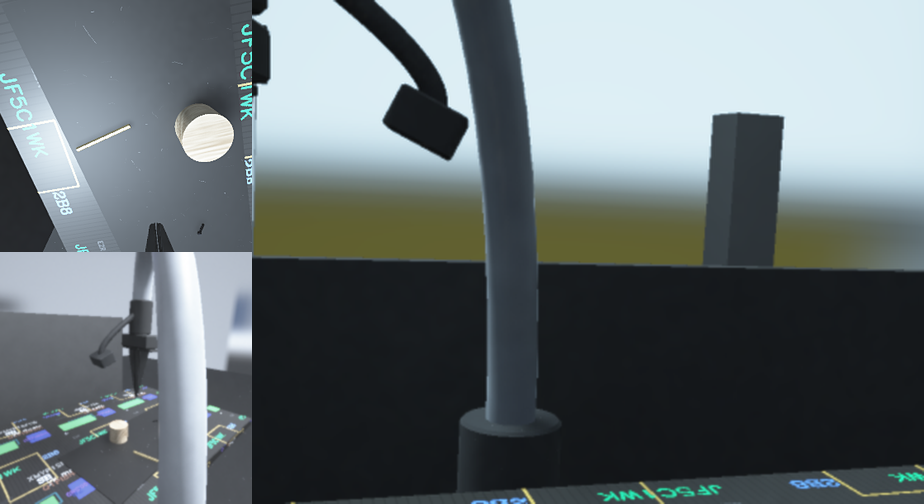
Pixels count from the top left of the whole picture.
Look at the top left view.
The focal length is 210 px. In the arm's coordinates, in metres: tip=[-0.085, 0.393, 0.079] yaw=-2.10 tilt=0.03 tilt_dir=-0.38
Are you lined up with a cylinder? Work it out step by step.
Cylinder: pixel (203, 132)
Going straight down, the gripper lands at: (146, 137)
Offset right in the image ≈ 0.056 m
Offset up in the image ≈ 0.023 m
Image right, in the arm's axes = (cos(yaw), sin(yaw)) = (cos(-2.10), sin(-2.10)) = (-0.505, -0.863)
Image up, in the arm's axes = (-sin(yaw), cos(yaw)) = (0.863, -0.505)
Move = offset right × image right + offset up × image up = 0.056 × (-0.505, -0.863) + 0.023 × (0.863, -0.505) = (-0.008, -0.060) m
Goal = tip + move = (-0.085, 0.393) + (-0.008, -0.060) = (-0.093, 0.333) m
Length of the move = √((-0.008)² + (-0.060)²) = 0.061 m
Lined up (within 0.02 m)? 0.061 ≥ 0.02, so no
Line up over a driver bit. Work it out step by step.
Driver bit: pixel (103, 137)
Going straight down, the gripper lands at: (146, 137)
Offset right in the image ≈ -0.052 m
Offset up in the image ≈ 0.003 m
Image right, in the arm's axes = (cos(yaw), sin(yaw)) = (cos(-2.10), sin(-2.10)) = (-0.505, -0.863)
Image up, in the arm's axes = (-sin(yaw), cos(yaw)) = (0.863, -0.505)
Move = offset right × image right + offset up × image up = -0.052 × (-0.505, -0.863) + 0.003 × (0.863, -0.505) = (0.029, 0.043) m
Goal = tip + move = (-0.085, 0.393) + (0.029, 0.043) = (-0.056, 0.436) m
Length of the move = √(0.029² + 0.043²) = 0.052 m
Lined up already (within 0.02 m)? 0.052 ≥ 0.02, so no
